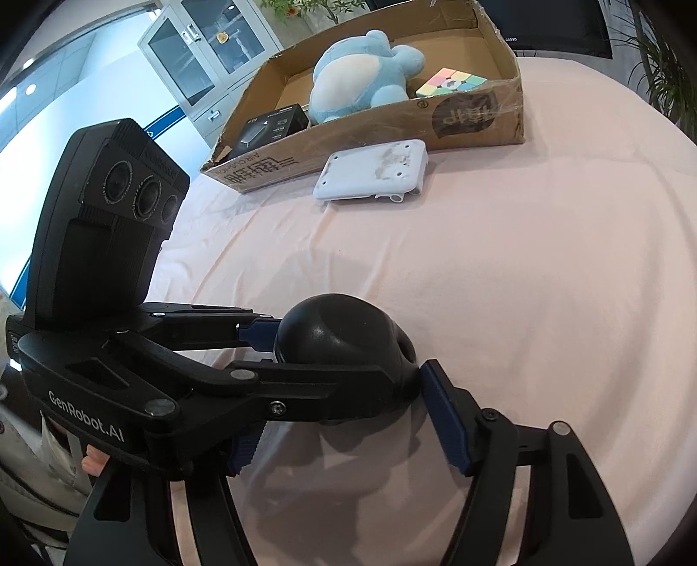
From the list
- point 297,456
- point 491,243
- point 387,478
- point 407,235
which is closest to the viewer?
point 387,478

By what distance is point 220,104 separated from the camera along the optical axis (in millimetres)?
1084

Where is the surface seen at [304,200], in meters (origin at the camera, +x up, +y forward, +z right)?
(0.098, 0.286, -0.047)

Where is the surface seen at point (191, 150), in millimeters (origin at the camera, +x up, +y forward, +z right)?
(839, 1292, -947)

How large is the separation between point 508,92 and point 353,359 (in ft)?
0.78

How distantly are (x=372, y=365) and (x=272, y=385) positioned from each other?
0.110 feet

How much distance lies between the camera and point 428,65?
11.18 inches

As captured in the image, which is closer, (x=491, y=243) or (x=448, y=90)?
(x=491, y=243)

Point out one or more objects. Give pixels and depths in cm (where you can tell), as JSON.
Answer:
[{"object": "cardboard box", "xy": [475, 117], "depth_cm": 18.6}, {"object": "pastel cube", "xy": [451, 82], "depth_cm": 19.0}, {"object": "blue plush", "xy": [357, 82], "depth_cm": 22.8}, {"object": "glass cabinet", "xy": [209, 56]}, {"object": "black carton", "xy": [270, 126], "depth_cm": 31.4}, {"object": "toy", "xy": [340, 339], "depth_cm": 9.0}]

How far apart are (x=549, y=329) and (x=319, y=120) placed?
0.32m

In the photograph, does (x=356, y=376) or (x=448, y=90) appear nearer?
(x=356, y=376)

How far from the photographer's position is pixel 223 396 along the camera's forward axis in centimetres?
6.1

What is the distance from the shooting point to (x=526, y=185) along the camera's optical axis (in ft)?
0.55

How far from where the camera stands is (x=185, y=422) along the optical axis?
0.05 meters

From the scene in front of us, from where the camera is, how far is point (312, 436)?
127 mm

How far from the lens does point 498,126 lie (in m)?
0.19

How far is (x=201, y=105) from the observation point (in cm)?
109.9

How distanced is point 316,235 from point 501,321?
0.17 m
